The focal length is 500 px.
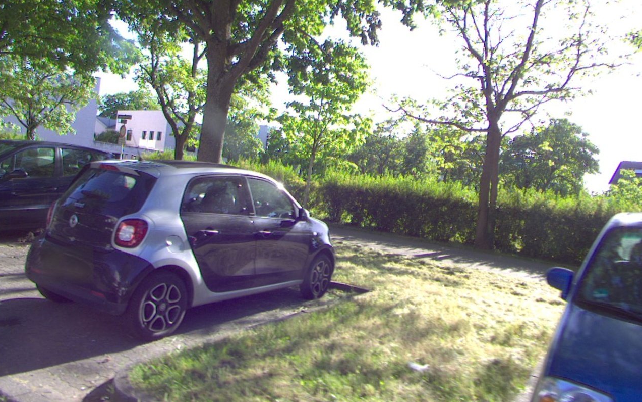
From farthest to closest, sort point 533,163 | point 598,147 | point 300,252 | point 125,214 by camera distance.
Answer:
1. point 598,147
2. point 533,163
3. point 300,252
4. point 125,214

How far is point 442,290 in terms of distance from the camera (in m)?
7.32

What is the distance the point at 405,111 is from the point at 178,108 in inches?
417

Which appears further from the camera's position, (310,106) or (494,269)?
(310,106)

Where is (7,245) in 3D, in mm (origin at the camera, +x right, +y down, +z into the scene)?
(-4821, 651, 7833)

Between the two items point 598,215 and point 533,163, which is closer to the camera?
point 598,215

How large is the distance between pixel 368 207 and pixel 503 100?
6103 mm

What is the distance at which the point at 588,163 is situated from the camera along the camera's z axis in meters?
48.3

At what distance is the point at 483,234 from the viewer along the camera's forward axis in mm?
15407

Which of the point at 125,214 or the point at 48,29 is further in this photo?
the point at 48,29

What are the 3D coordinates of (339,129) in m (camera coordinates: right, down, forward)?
(0.79, -2.92, 20.88)

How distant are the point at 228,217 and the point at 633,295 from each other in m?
3.59

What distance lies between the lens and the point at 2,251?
24.2 ft

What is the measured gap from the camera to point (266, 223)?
18.3ft

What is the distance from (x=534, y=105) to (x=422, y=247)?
672 centimetres

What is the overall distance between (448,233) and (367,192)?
323cm

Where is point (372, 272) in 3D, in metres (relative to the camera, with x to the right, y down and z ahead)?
(0.85, 1.12, 8.12)

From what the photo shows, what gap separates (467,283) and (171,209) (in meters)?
5.65

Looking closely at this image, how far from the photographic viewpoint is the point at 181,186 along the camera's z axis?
4687 mm

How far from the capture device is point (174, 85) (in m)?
21.5

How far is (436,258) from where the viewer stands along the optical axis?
12.4m

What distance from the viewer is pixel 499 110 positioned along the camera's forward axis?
14.4 metres

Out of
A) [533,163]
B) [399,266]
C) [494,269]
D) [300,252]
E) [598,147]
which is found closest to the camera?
[300,252]
